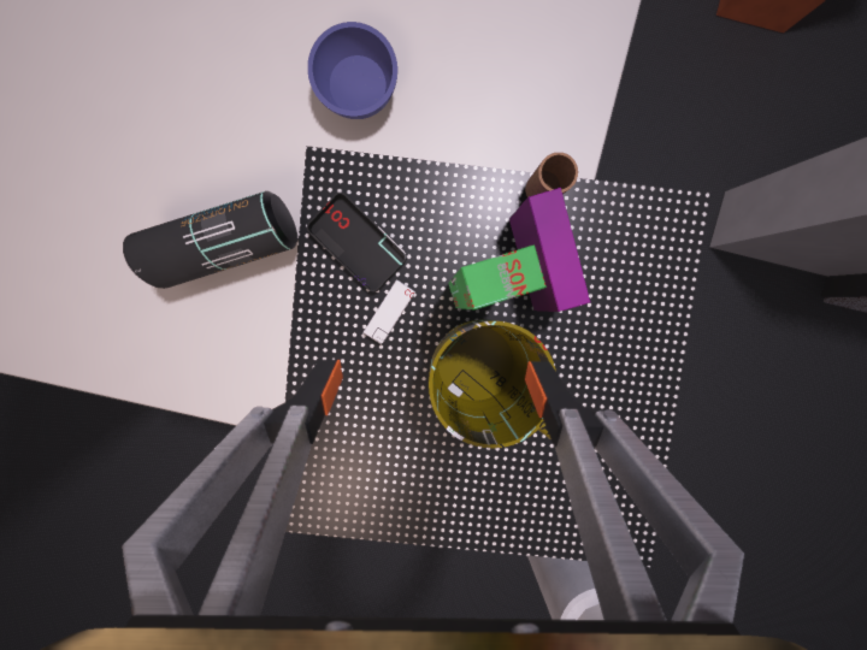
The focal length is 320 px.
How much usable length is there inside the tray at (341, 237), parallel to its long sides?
about 9 cm
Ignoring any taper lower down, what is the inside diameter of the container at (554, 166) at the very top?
about 3 cm
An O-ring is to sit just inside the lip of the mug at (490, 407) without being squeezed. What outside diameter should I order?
about 9 cm
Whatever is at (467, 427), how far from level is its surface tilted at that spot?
about 89 deg
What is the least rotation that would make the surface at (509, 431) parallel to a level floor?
about 89 deg
